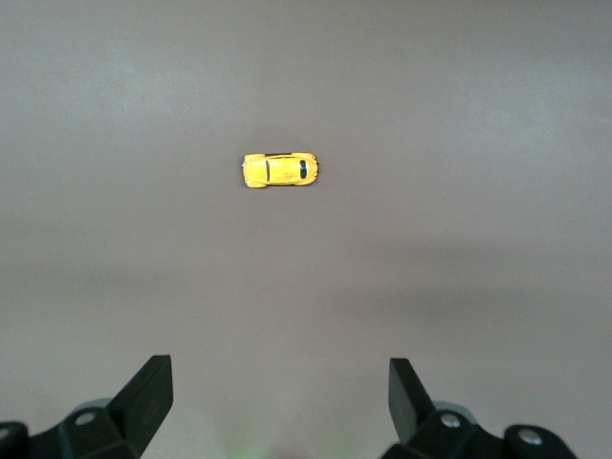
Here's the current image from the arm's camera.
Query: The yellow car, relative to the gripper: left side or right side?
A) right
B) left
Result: B) left
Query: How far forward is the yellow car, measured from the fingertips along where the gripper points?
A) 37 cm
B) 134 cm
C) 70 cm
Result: A) 37 cm
